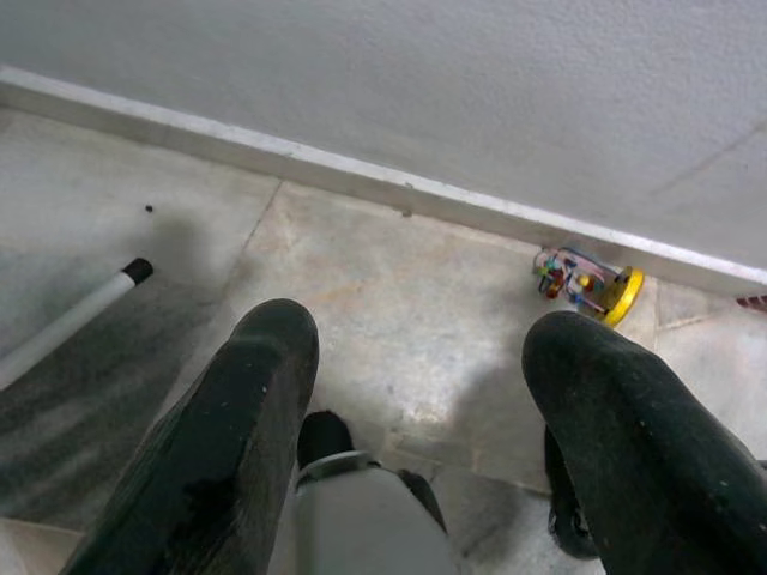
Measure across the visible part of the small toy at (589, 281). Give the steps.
Actual size ≈ 13.8 cm
Edge pixels: (536, 257), (633, 301)
Apparent size = √((633 − 536)² + (301 − 257)²) = 107 px
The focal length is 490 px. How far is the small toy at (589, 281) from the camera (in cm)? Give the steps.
Depth = focal length × actual size / apparent size = 490 × 13.8 / 107 = 63.2 cm
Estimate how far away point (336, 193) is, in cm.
66.6
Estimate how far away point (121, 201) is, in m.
0.643
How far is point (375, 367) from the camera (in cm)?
64.0
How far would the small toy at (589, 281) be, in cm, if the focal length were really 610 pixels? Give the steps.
Depth = focal length × actual size / apparent size = 610 × 13.8 / 107 = 78.7 cm
